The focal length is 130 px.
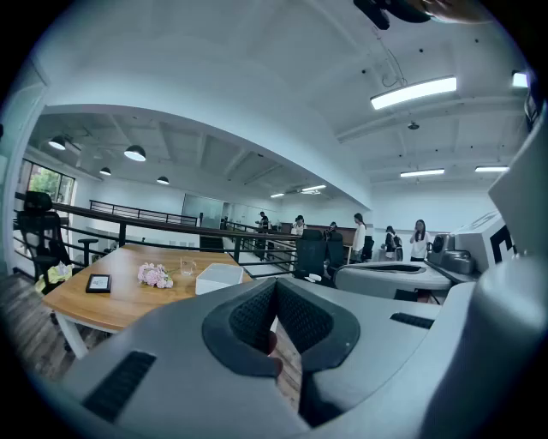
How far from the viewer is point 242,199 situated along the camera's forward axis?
19.845 ft

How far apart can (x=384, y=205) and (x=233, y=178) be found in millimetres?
6607

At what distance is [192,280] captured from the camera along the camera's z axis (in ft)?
2.002

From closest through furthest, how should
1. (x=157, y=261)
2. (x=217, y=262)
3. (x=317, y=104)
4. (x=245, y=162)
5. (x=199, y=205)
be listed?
(x=157, y=261), (x=217, y=262), (x=317, y=104), (x=245, y=162), (x=199, y=205)

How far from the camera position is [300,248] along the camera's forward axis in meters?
1.982

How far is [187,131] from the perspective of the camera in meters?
2.962

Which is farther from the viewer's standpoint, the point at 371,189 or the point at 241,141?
the point at 371,189

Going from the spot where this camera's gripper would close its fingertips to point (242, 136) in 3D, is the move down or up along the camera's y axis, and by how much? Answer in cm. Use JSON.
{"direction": "up", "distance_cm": 114.2}

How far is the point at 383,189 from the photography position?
4.087 meters

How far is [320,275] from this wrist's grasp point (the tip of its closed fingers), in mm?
2177

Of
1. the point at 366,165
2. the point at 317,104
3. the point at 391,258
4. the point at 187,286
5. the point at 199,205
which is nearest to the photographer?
the point at 187,286

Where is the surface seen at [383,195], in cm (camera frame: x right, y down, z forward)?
(414.8, -80.9, 405.4)

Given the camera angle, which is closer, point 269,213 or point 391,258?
point 391,258

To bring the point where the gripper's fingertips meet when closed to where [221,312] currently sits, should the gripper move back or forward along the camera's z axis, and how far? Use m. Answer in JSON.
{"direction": "back", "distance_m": 0.049}

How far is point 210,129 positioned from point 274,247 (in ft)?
10.570

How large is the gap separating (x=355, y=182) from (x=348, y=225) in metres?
1.989

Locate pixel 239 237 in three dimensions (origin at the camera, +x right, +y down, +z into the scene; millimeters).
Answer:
(-433, 258, 1563)

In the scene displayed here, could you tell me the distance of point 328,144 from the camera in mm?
2708

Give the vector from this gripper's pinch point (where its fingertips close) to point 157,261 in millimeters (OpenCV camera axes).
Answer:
(-828, 263, 595)

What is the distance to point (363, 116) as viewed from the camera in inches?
83.16

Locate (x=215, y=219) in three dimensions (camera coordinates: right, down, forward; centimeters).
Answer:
(-298.6, 14.1, 623.0)

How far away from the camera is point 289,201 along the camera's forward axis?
6.201 m

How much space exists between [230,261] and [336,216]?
5139mm

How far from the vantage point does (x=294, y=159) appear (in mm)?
2096

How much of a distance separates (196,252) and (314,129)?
10.121 ft

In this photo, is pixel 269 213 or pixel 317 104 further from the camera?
pixel 269 213

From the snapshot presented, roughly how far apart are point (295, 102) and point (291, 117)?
47.9 centimetres
